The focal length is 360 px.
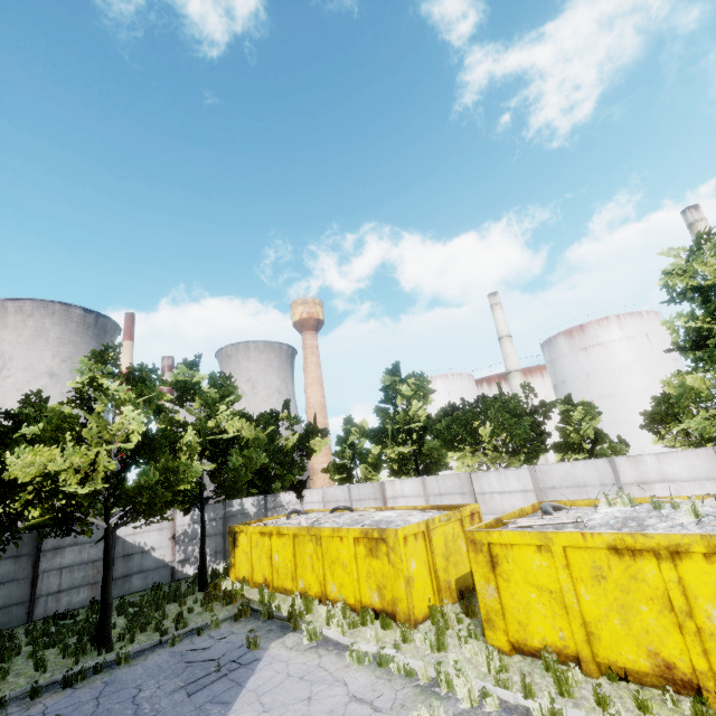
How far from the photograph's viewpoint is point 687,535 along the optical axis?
6.31 metres

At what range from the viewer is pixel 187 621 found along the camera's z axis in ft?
40.9

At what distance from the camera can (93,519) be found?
1259 cm

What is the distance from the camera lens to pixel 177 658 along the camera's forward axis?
10125mm

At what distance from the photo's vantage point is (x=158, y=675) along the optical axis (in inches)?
371

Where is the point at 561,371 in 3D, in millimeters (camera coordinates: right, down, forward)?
(24371, 1678, 42969)

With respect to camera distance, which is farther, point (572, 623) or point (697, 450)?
point (697, 450)

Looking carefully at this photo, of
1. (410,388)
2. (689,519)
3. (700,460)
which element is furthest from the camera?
(410,388)

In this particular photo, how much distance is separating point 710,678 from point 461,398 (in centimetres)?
1764

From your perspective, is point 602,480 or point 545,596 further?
point 602,480

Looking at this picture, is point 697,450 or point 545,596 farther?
point 697,450

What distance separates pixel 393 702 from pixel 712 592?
20.0 feet

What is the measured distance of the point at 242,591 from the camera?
52.5 ft

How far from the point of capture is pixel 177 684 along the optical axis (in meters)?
8.89

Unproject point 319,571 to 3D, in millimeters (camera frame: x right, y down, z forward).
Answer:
(-1418, 7832, 13156)

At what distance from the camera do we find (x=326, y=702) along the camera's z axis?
741 centimetres

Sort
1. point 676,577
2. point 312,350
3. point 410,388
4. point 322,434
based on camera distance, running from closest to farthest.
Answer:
point 676,577, point 410,388, point 322,434, point 312,350

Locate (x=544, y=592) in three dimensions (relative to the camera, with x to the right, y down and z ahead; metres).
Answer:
(4.09, 5.15, 7.86)

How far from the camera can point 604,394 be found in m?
38.5

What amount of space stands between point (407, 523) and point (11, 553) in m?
17.5

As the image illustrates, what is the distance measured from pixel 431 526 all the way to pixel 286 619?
18.8 ft

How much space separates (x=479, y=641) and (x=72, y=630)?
1447 centimetres

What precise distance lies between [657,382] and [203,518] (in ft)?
142
